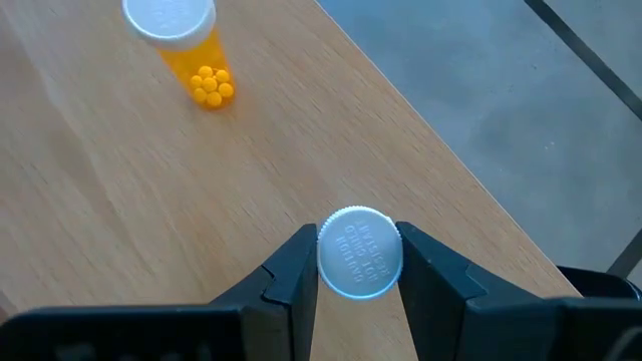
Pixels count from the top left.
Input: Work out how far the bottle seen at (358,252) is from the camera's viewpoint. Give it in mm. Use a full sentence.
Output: The bottle seen at (358,252) has a depth from the camera of 94 millimetres.
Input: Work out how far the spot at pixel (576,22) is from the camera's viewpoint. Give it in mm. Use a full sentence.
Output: The spot at pixel (576,22) has a depth from the camera of 1399 millimetres.
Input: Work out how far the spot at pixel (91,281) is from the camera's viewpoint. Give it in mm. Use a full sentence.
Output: The spot at pixel (91,281) has a depth from the camera of 139 millimetres.
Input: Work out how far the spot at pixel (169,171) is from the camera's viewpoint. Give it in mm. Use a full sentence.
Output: The spot at pixel (169,171) has a depth from the camera of 149 millimetres.
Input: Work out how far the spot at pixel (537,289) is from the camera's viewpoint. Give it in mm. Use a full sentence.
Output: The spot at pixel (537,289) has a depth from the camera of 163 millimetres.
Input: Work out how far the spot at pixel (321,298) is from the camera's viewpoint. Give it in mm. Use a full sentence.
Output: The spot at pixel (321,298) has a depth from the camera of 149 millimetres.
